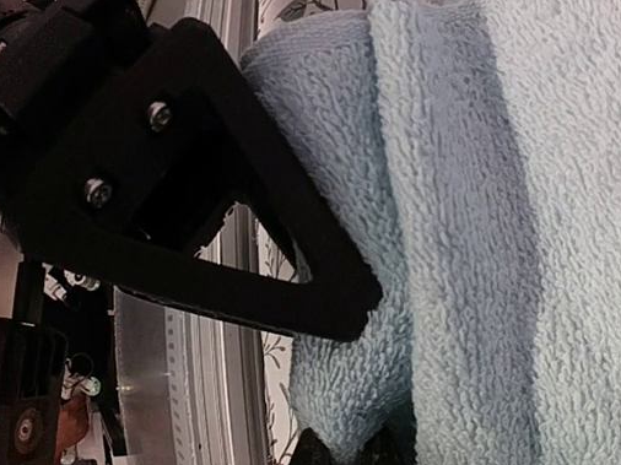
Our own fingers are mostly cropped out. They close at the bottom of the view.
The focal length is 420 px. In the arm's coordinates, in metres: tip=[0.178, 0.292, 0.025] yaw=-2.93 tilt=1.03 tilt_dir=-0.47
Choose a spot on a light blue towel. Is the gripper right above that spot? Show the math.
Light blue towel: at (516, 138)
Spot straight below the gripper: (376, 435)
Error right in the image ≈ 0.041 m
Error up in the image ≈ 0.068 m
Image right, in the arm's axes = (cos(yaw), sin(yaw)) = (cos(-2.93), sin(-2.93)) = (-0.978, -0.210)
Image up, in the arm's axes = (-sin(yaw), cos(yaw)) = (0.210, -0.978)
Move = error right × image right + error up × image up = 0.041 × (-0.978, -0.210) + 0.068 × (0.210, -0.978) = (-0.026, -0.075) m
Target = tip + move = (0.178, 0.292) + (-0.026, -0.075) = (0.152, 0.217) m
Length of the move = √((-0.026)² + (-0.075)²) = 0.079 m
Lined up (within 0.02 m)? 0.079 ≥ 0.02, so no
